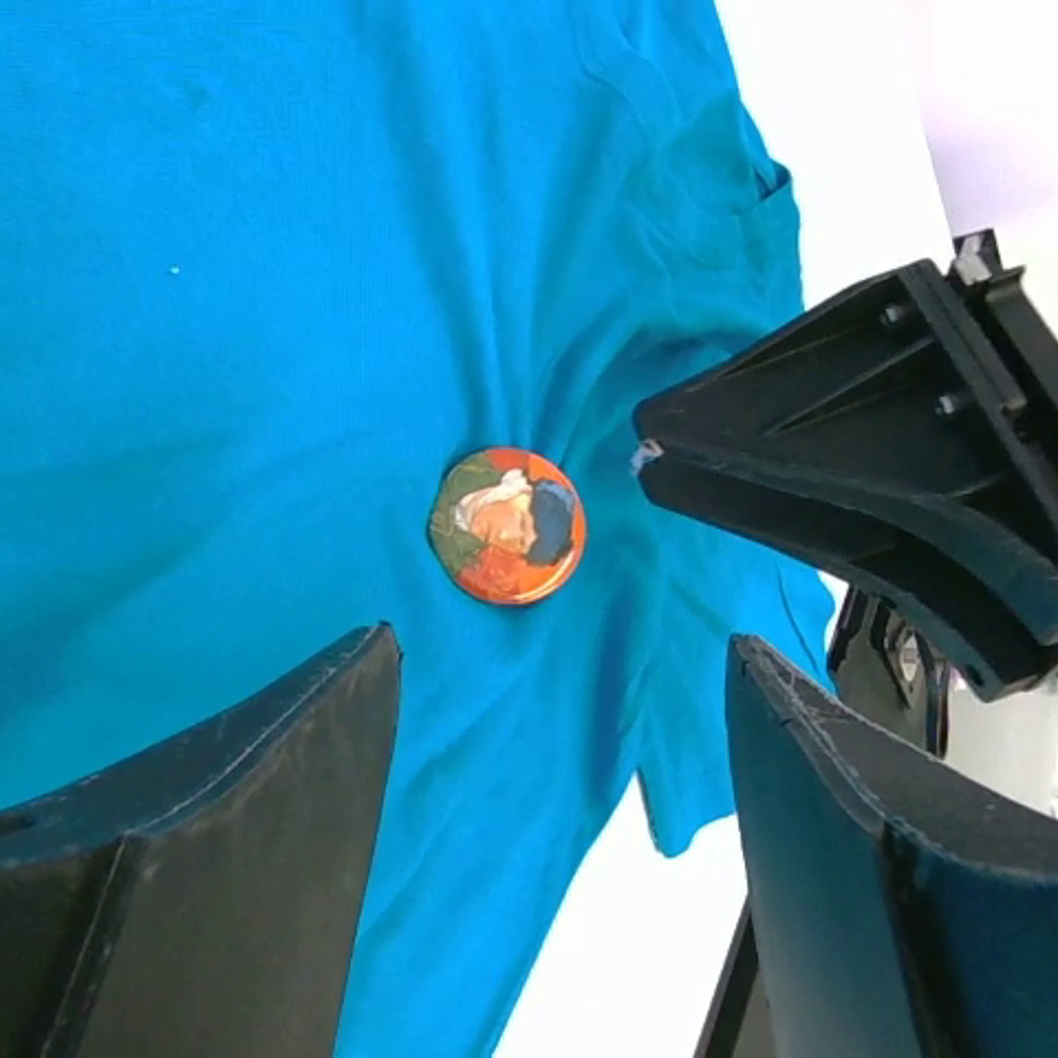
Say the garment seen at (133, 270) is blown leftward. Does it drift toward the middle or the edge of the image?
the edge
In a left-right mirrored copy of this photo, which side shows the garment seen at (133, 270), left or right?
right
